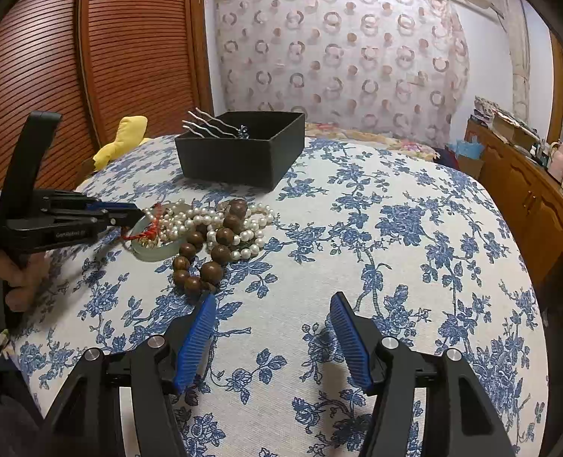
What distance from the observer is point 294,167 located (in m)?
0.289

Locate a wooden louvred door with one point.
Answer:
(124,60)

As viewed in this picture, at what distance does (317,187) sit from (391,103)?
1971 millimetres

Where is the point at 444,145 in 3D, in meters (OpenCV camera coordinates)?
(1.491, -0.771, 1.632)

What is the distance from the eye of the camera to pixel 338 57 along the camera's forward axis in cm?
154.9

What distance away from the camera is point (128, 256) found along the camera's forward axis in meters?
0.178

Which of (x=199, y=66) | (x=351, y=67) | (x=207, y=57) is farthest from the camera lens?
(x=207, y=57)

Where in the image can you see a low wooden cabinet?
(530, 195)

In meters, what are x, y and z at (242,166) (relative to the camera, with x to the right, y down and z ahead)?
(-0.041, -0.066, 0.241)

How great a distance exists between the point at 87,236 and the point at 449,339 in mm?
273

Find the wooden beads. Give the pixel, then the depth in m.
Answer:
(212, 273), 0.142 m

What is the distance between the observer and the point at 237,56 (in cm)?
175.1

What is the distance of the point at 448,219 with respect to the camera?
20.6 centimetres

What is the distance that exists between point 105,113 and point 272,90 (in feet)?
5.318

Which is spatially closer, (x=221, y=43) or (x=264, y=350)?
(x=264, y=350)

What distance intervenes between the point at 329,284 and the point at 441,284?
3.66 inches

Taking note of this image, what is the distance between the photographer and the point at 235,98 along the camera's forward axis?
2.057 metres

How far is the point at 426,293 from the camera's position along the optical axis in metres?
0.141

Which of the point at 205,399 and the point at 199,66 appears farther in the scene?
the point at 199,66

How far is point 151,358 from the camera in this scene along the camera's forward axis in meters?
0.059
